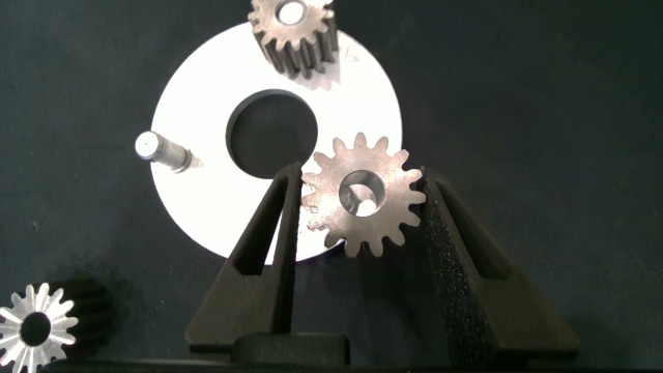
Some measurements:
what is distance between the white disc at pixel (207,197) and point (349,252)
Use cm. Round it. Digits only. 10
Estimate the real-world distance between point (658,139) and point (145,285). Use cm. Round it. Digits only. 28
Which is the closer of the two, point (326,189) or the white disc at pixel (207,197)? point (326,189)
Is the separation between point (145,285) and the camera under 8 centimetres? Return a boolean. False
